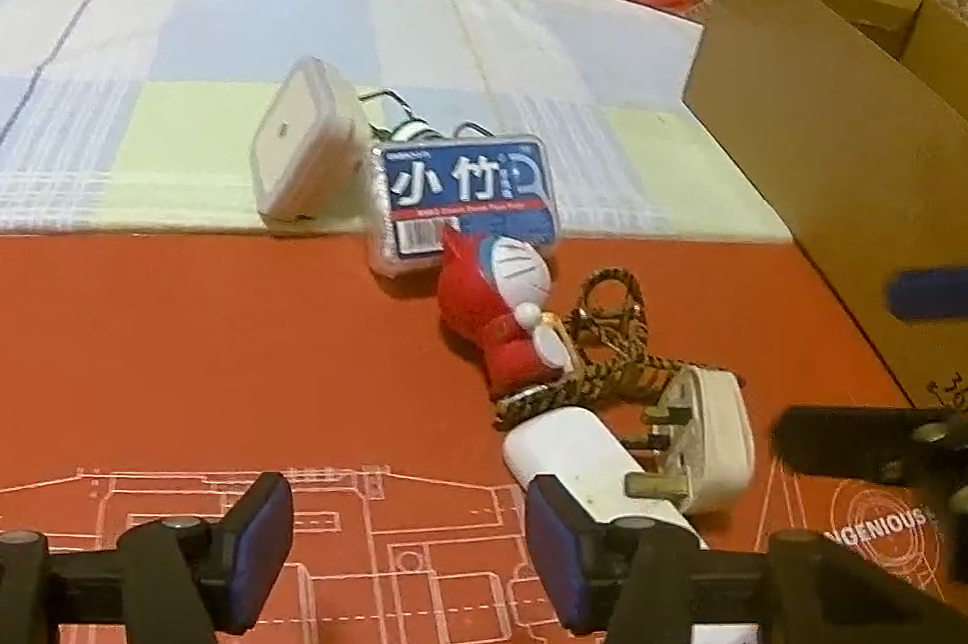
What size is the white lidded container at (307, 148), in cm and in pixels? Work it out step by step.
Actual size ≈ 7.6 cm
Opposite edges: (286, 223), (335, 67)
Size in the image = √((335 − 286)² + (223 − 67)²) = 164 px
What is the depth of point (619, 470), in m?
0.250
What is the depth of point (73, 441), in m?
0.247
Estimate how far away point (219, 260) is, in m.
0.325
